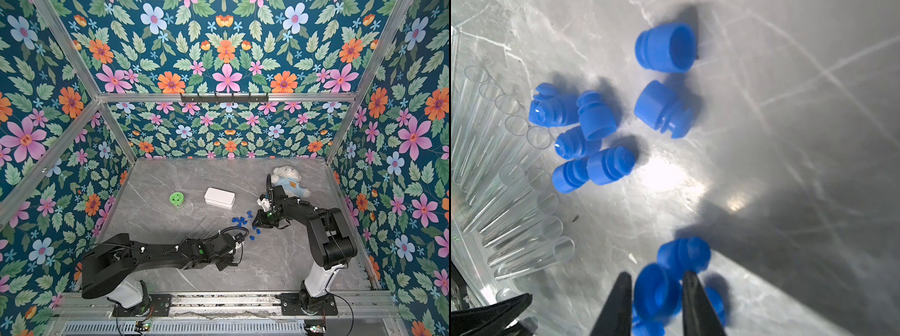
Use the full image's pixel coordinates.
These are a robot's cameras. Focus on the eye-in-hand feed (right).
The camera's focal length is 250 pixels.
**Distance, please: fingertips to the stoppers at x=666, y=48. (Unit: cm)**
8.0

